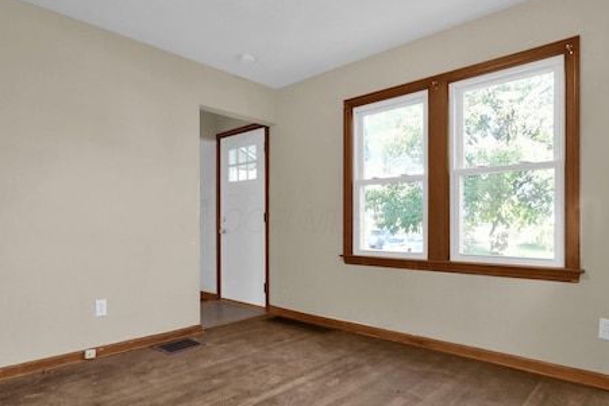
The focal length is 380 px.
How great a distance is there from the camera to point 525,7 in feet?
9.45

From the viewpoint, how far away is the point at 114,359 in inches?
110

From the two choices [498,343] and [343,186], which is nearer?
[498,343]

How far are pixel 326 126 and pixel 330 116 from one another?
0.10 m

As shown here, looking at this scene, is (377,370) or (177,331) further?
(177,331)

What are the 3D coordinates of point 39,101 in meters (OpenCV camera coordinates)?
(-1.90, -0.72, 2.62)

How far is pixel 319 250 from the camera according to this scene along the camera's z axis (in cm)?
400

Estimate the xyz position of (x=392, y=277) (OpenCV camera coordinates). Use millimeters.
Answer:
(785, 679, 3460)

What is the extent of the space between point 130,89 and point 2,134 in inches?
40.1

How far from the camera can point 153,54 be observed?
331 cm

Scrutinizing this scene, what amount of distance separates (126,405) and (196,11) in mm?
2699

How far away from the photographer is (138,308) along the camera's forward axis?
10.2 feet

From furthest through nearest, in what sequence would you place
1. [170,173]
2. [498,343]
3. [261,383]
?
[170,173] > [498,343] > [261,383]

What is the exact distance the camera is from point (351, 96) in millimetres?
3818

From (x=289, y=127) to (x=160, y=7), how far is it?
189 centimetres

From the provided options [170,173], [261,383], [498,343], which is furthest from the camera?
[170,173]

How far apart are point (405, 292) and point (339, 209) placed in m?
1.02

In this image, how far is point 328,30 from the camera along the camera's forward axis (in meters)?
3.17

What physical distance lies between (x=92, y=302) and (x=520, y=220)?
3291mm

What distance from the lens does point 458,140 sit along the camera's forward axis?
3.17 m

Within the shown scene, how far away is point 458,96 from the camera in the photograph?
3.19m

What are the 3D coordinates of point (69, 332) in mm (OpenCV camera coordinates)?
(-1760, 969, 2682)

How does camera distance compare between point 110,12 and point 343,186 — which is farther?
point 343,186
